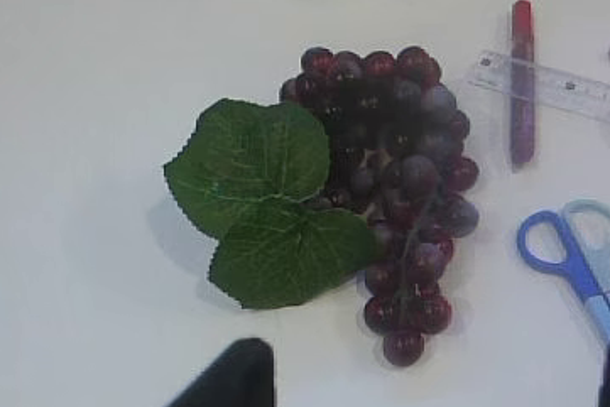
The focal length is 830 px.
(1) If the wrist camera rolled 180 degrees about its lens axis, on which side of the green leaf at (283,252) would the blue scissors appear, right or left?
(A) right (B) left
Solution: B
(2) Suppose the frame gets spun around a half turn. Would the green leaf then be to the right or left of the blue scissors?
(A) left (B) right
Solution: B
